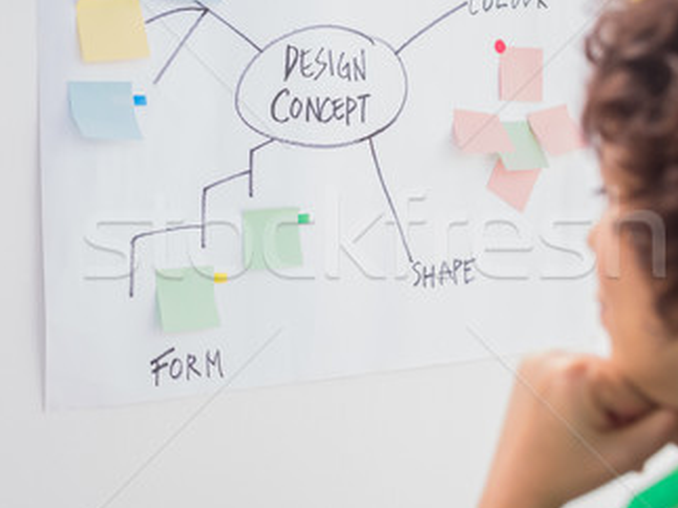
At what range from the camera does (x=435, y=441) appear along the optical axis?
155 cm

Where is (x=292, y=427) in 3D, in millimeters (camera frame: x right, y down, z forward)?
(-64, 243, 1414)

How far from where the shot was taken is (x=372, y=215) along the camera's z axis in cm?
144

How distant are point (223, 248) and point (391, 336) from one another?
0.30 meters

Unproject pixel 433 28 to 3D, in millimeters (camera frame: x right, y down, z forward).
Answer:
(139, -332, 1466)

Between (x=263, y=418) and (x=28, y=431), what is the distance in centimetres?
31

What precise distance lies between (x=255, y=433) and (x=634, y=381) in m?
0.81

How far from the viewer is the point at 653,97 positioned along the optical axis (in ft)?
1.81

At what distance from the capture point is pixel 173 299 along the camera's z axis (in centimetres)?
130

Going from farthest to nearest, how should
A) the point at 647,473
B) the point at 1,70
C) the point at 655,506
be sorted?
1. the point at 647,473
2. the point at 1,70
3. the point at 655,506

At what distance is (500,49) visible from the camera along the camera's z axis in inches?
60.0

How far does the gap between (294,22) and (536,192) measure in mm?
487

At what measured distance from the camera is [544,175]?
1.58m

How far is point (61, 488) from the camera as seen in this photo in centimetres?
127

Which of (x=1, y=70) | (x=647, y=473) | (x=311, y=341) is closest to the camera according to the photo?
(x=1, y=70)

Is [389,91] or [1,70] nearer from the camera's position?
[1,70]

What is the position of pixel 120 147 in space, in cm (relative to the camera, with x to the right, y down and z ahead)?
(-27, -13, 126)

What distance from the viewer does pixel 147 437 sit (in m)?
1.31

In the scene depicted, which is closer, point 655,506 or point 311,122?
point 655,506

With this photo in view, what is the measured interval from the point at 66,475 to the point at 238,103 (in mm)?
519

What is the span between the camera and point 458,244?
152cm

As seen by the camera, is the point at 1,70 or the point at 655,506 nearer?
the point at 655,506

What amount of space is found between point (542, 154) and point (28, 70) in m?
0.79
